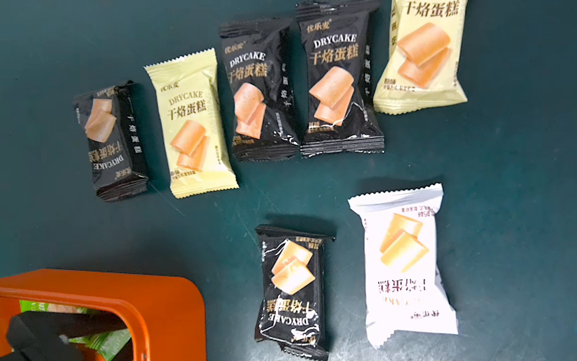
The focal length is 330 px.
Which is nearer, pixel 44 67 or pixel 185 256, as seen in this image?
pixel 185 256

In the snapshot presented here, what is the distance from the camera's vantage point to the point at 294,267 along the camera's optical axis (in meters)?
0.212

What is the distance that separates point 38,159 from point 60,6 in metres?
0.126

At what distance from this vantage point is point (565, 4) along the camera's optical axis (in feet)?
0.578

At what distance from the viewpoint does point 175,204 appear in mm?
269

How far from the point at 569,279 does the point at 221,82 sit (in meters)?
0.256

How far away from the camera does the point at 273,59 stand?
22.0 centimetres

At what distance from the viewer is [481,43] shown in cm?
19.2

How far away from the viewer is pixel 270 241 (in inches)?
8.59

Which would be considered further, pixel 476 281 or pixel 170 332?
pixel 170 332

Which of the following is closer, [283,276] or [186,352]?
[283,276]

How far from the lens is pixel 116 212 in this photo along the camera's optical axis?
291mm

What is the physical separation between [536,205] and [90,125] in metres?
0.321

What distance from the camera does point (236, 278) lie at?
0.247 metres

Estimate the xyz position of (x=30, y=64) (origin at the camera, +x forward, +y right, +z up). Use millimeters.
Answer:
(330, -228, 95)

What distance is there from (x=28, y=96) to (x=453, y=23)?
0.358m

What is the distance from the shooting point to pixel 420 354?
0.645 ft

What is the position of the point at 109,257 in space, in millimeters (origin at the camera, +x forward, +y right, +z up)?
(292, -148, -61)

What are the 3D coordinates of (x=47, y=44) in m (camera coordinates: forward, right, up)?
(0.323, -0.209, 0.110)

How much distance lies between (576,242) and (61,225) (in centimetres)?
38.9

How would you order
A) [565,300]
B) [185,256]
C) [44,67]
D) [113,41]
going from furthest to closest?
[44,67]
[113,41]
[185,256]
[565,300]

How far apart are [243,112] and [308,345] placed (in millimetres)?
149

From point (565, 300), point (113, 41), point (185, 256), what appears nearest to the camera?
point (565, 300)
